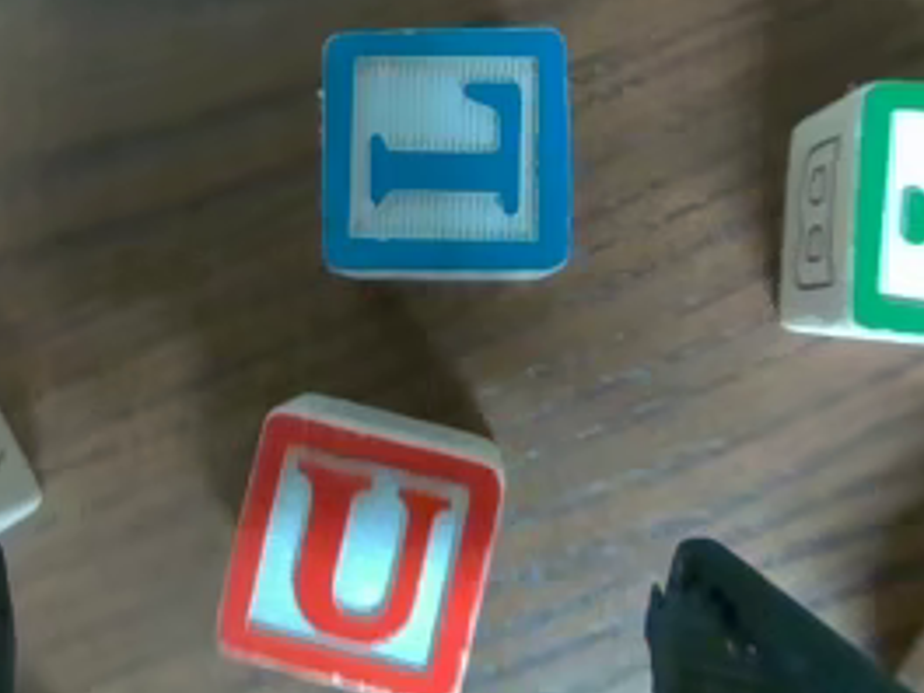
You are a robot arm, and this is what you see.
- I'm about to grab the blue cube @ (442, 96). How wide is it? No need to be exact. Spell it out.
- three centimetres
- Need depth of the blue cube @ (442, 96) from the camera. No need to be exact. Spell it out.
- fourteen centimetres
